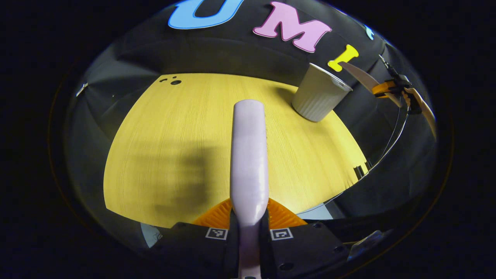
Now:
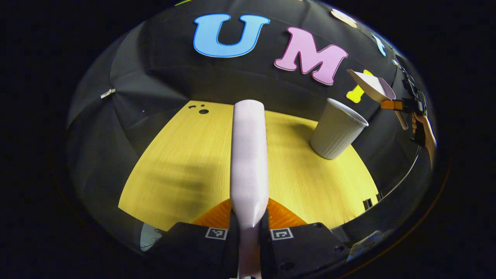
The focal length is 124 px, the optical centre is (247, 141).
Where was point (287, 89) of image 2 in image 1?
[265, 55]
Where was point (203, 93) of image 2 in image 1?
[176, 66]
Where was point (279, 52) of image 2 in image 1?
[259, 20]
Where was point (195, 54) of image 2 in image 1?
[170, 30]
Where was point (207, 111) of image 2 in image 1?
[180, 81]
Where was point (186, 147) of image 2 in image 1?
[160, 121]
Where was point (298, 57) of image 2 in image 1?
[279, 26]
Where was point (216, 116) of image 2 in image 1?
[190, 85]
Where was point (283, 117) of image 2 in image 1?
[263, 82]
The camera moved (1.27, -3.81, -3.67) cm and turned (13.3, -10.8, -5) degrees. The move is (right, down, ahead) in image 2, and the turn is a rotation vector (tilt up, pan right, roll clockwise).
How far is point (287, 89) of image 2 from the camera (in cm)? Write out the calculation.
In image 1: (265, 55)
Lens distortion: too large to triangulate
Depth by eye ≈ 53.3 cm
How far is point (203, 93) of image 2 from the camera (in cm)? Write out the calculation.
In image 1: (176, 66)
Lens distortion: too large to triangulate
Depth by eye ≈ 61.2 cm
